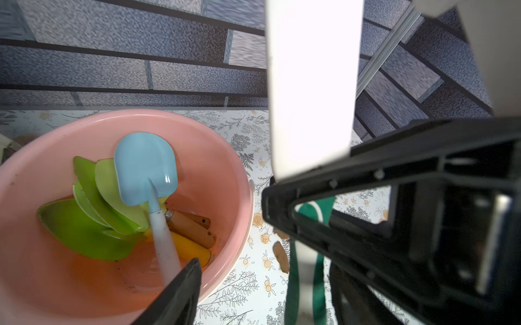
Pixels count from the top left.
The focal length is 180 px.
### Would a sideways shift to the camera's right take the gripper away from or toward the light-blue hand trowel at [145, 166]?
Away from.

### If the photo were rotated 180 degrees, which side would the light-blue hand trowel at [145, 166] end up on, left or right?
Right.

